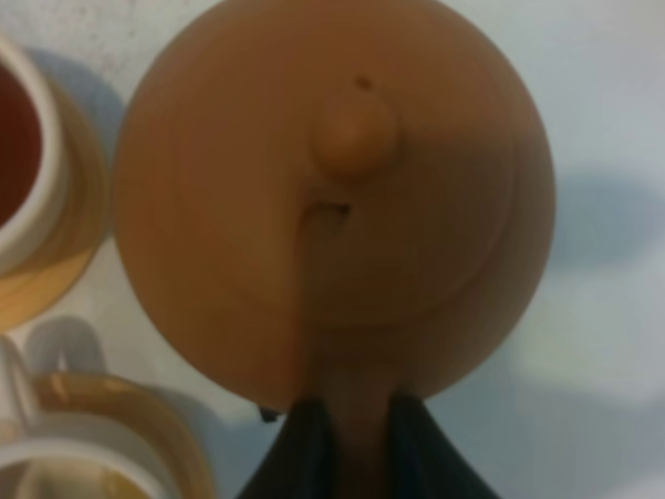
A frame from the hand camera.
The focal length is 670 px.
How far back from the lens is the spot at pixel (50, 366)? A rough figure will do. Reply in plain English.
Depth: 17 centimetres.
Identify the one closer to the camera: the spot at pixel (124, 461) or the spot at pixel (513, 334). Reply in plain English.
It's the spot at pixel (124, 461).
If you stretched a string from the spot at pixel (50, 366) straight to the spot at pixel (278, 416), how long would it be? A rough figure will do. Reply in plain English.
6 centimetres
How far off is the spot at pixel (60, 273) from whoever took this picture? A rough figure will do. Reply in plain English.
The camera is 17 centimetres from the spot at pixel (60, 273).
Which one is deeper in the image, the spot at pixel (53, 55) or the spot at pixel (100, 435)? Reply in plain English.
The spot at pixel (53, 55), it's more distant.
